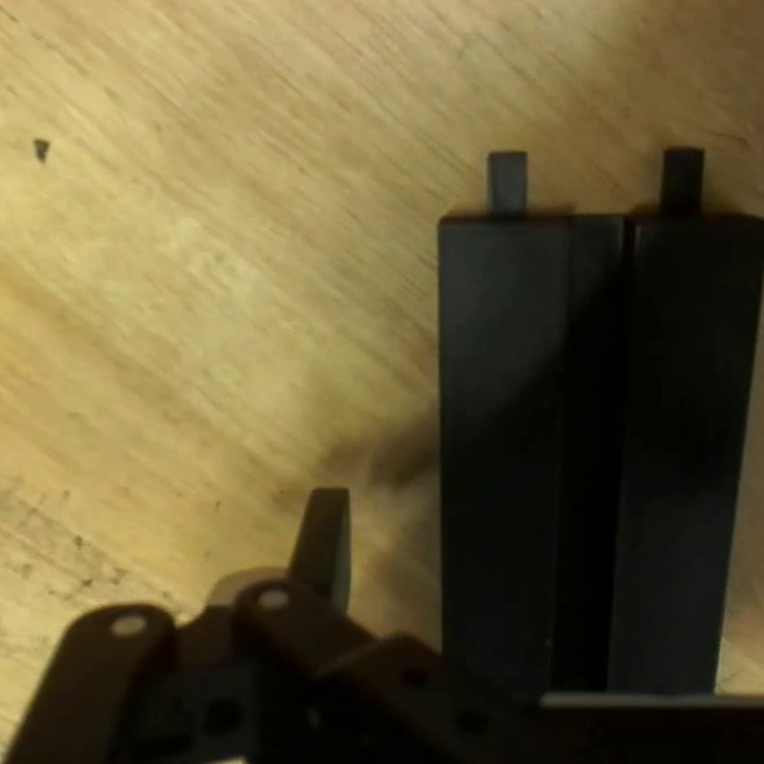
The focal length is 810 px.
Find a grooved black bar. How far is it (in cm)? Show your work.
Pixel: (696, 273)
Opposite edges: (624, 450), (740, 456)
Apparent size = sqrt((740 - 624)^2 + (456 - 450)^2) = 116 px
True size ≈ 2.3 cm
Distance from the camera = focal length * true size / apparent size = 810 * 2.3 / 116 = 16.1 cm
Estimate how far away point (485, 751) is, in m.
0.080
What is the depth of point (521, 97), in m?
0.164
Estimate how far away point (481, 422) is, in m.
0.166
